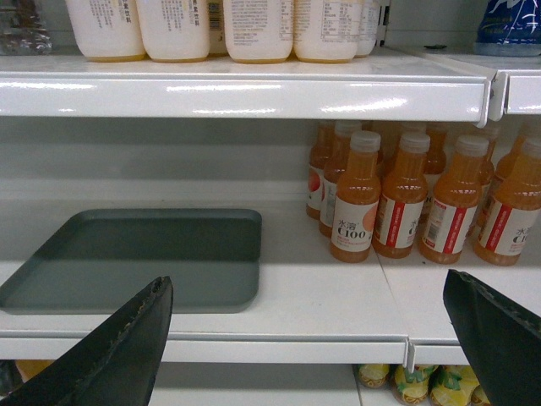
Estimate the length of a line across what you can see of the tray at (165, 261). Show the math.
Real size ≈ 34.8 cm
Endpoints: (27, 261), (258, 261)
Apparent size = 258 − 27 = 231 px
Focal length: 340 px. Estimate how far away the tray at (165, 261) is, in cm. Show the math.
Distance from the camera = focal length × real size ÷ apparent size = 340 × 34.8 ÷ 231 = 51.2 cm
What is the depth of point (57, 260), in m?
0.524
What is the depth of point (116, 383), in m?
0.071
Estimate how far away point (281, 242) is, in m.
0.574
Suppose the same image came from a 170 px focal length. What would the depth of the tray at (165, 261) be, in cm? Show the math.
Distance from the camera = focal length × real size ÷ apparent size = 170 × 34.8 ÷ 231 = 25.6 cm
